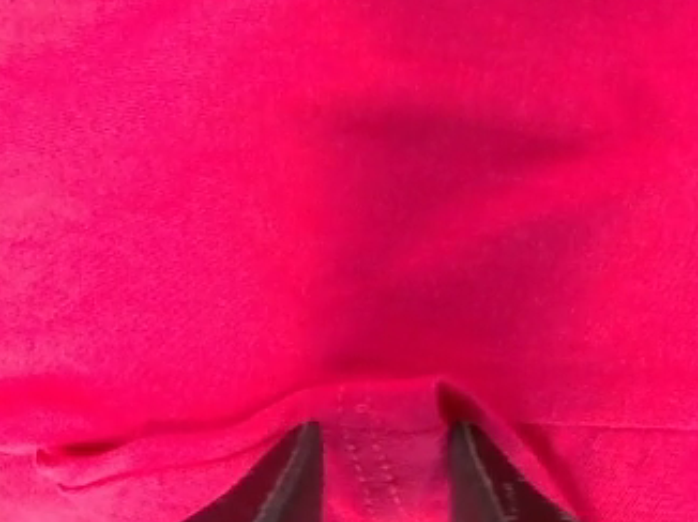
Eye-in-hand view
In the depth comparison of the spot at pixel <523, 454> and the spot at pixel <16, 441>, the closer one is the spot at pixel <523, 454>.
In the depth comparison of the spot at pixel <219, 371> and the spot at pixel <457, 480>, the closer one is the spot at pixel <457, 480>.
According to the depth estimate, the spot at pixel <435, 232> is 0.15 meters from the camera.
